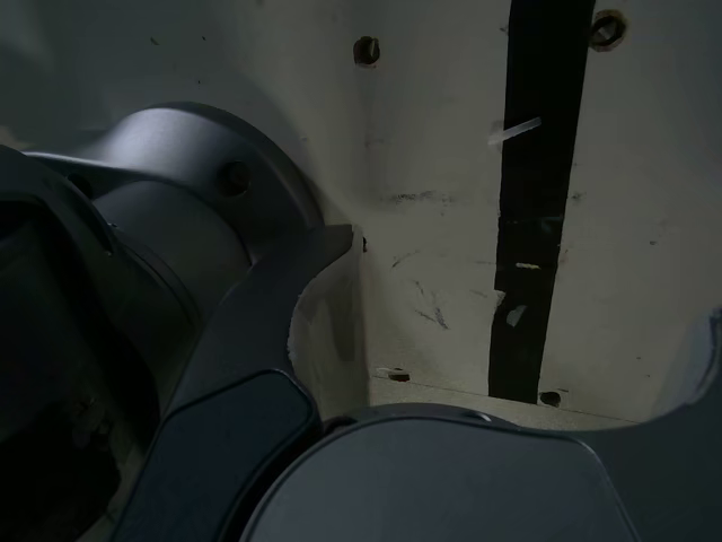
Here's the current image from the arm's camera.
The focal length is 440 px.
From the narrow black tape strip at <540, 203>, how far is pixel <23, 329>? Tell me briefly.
Around 14.4 cm.

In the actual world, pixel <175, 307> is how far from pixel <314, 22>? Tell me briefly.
Best guess: 10.0 cm.

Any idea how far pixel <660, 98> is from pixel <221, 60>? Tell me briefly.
That's roughly 13.7 cm.

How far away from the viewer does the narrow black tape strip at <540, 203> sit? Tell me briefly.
It's roughly 14.4 cm from the lens.

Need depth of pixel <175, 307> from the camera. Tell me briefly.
It's 14.0 cm away.

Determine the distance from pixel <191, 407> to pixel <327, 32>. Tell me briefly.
About 11.8 cm apart.

